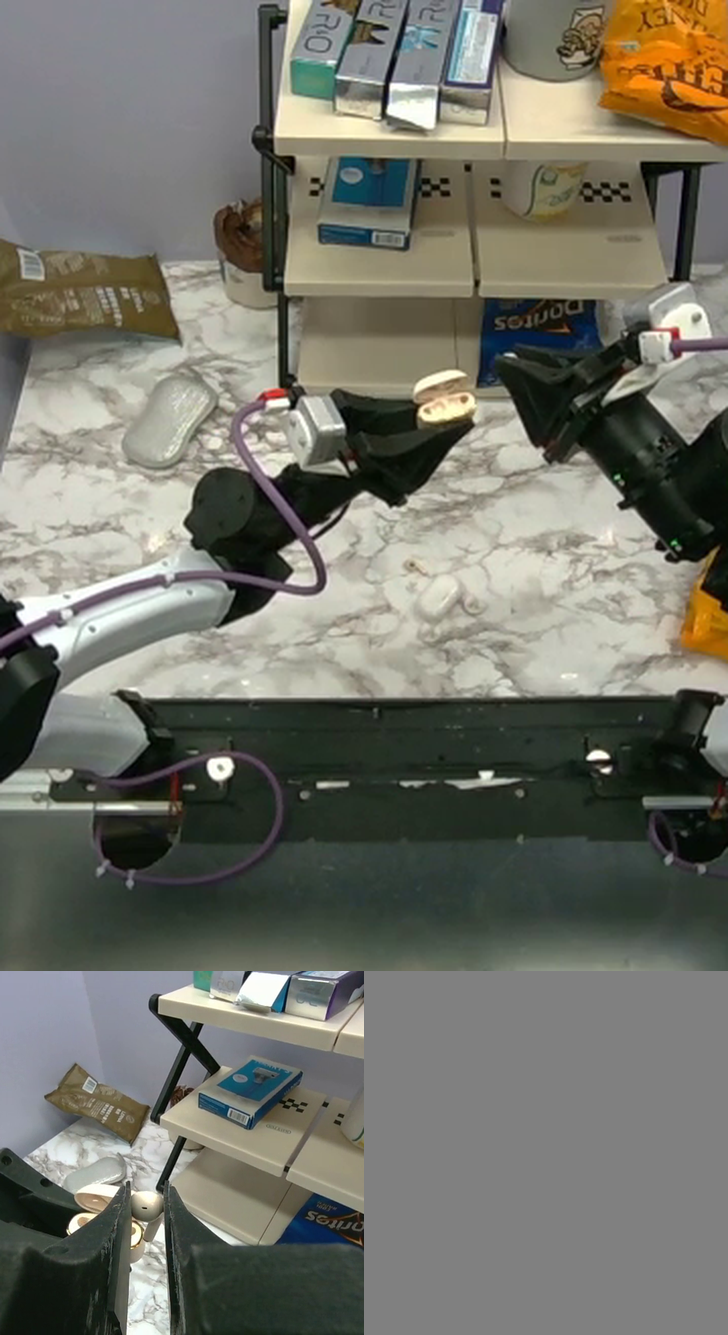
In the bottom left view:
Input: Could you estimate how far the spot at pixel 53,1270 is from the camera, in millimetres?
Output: 42mm
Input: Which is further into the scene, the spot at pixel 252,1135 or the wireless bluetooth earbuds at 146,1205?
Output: The spot at pixel 252,1135
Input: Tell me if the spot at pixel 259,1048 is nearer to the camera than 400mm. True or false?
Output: False
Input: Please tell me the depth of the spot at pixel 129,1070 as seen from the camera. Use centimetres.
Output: 92.9cm
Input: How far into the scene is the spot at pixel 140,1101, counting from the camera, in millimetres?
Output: 980mm
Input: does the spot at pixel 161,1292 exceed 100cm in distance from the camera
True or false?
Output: False
